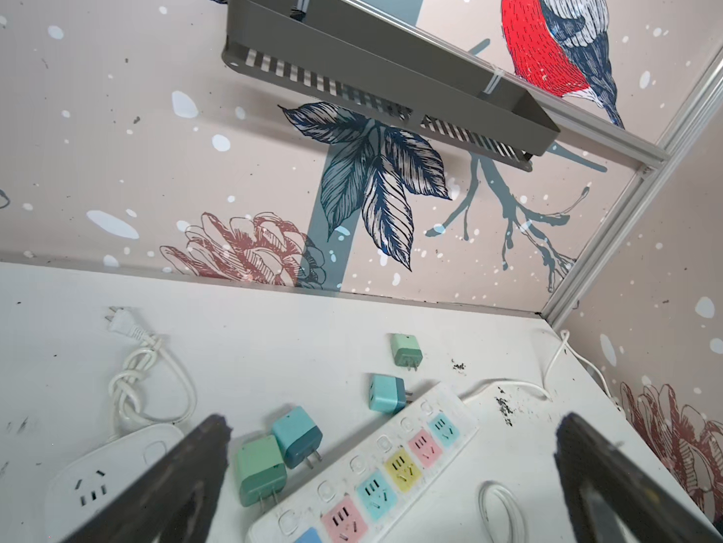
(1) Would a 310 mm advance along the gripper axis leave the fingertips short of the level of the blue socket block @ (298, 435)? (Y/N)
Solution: N
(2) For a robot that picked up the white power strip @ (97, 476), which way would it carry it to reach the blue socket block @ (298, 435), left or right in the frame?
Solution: right
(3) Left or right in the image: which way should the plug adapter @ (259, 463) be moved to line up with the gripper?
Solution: right
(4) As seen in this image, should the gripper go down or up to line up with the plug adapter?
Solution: down
